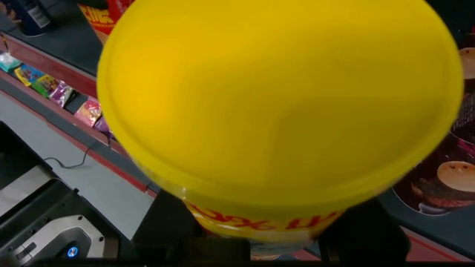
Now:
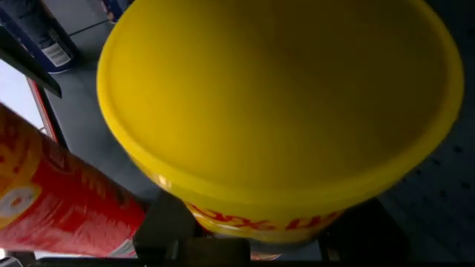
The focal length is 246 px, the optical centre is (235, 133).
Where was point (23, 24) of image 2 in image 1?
out of view
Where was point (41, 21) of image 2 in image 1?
out of view
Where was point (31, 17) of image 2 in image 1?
out of view
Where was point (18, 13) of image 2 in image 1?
out of view
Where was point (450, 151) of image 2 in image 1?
out of view
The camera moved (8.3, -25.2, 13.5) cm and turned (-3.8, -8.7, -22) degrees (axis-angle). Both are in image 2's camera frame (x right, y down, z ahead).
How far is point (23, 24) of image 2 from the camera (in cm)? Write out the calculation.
Same point in image 1: out of view, so can't triangulate
Depth by eye: about 33.5 cm
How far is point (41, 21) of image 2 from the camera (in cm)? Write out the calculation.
Same point in image 1: out of view, so can't triangulate
Depth by eye: about 34.5 cm
